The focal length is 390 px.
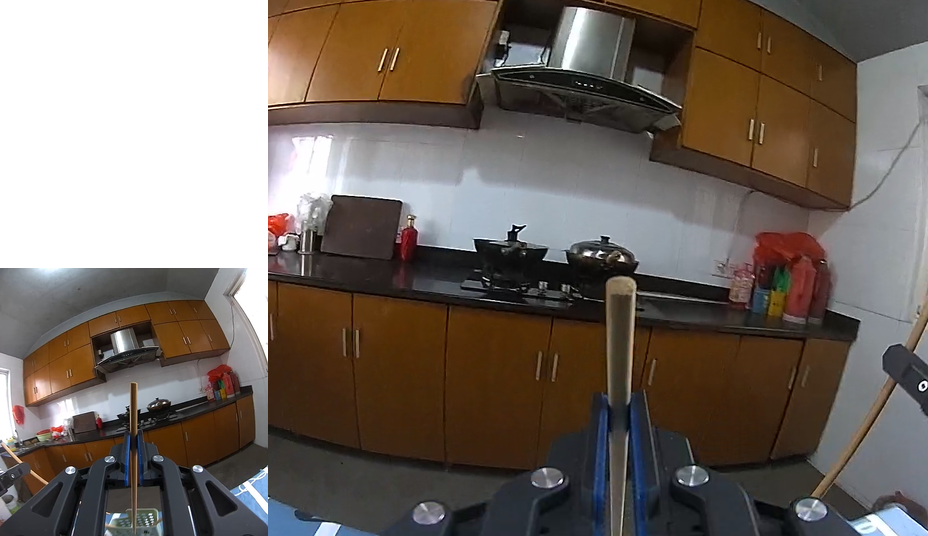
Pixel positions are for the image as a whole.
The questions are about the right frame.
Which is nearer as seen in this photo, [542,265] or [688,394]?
[688,394]

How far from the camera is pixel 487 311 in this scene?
51.11 inches

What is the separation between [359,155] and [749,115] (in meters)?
1.936

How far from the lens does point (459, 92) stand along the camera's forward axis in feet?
4.502

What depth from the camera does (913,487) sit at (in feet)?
3.515

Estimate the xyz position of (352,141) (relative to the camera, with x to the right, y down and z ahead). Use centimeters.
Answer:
(-126.8, -68.9, 162.3)

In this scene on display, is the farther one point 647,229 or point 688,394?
point 647,229

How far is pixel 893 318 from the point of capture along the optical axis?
145.5 cm

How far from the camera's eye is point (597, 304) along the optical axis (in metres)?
1.488

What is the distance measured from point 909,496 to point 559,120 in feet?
8.212

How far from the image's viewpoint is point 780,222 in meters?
2.142

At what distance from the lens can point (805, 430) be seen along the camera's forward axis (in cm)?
167.8

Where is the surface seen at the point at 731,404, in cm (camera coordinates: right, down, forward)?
(59.2, 59.9, 155.0)

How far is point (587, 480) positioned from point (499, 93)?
67.99 inches

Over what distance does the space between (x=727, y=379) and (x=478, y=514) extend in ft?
5.348

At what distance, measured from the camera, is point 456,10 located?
4.316ft

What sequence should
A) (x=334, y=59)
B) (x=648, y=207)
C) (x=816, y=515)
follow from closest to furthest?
1. (x=816, y=515)
2. (x=334, y=59)
3. (x=648, y=207)
